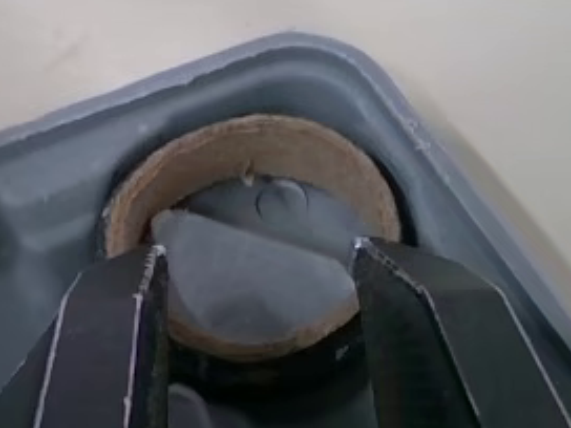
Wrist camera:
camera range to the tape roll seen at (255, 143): 0.122 m
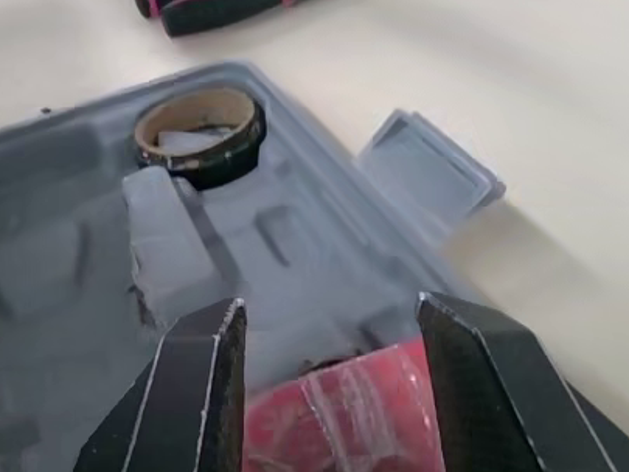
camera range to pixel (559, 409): 0.065 m
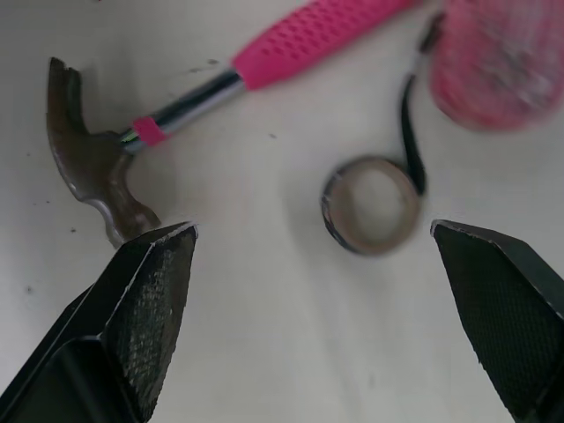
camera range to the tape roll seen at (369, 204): 0.146 m
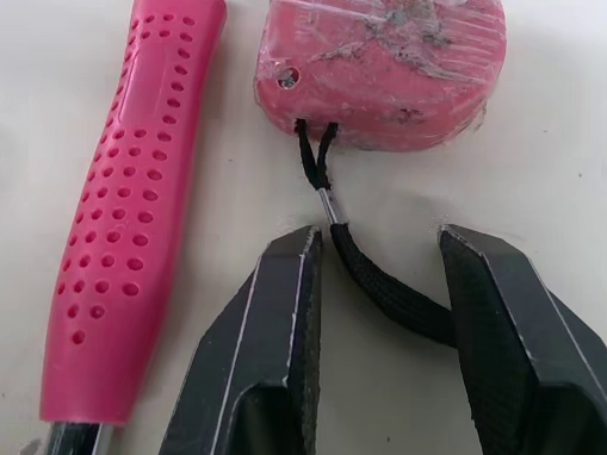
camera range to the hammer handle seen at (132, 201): 0.093 m
